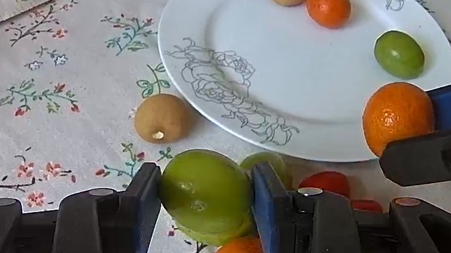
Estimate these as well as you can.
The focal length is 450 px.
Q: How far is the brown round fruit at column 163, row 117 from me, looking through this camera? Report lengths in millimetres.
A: Around 237 millimetres.
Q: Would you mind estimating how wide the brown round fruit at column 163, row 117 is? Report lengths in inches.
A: Around 1.2 inches.
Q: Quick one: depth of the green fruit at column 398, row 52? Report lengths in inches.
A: Around 10.7 inches.
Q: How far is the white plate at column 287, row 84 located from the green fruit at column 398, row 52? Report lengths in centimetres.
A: Around 7.5 centimetres.
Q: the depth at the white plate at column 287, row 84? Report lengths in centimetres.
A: Around 27.8 centimetres.
